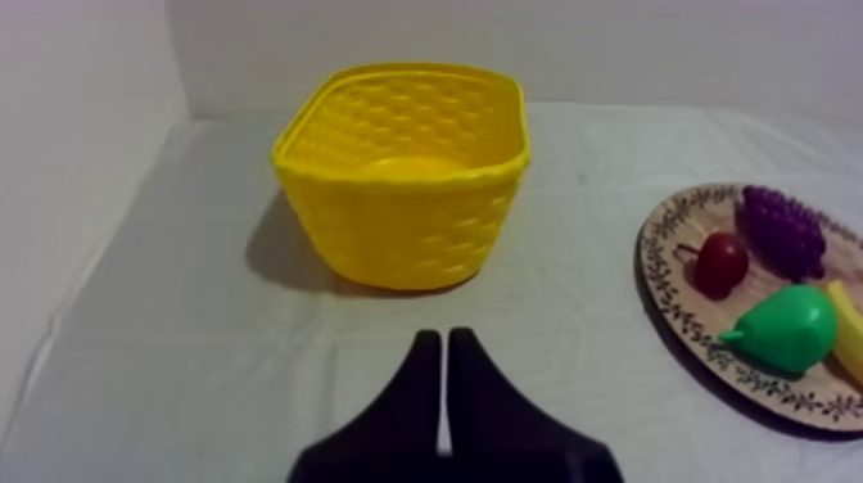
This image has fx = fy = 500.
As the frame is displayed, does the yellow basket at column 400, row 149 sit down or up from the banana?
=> up
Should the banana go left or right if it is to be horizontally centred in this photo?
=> left
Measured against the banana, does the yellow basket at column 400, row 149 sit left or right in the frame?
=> left
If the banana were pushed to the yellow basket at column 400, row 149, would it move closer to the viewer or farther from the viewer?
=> farther
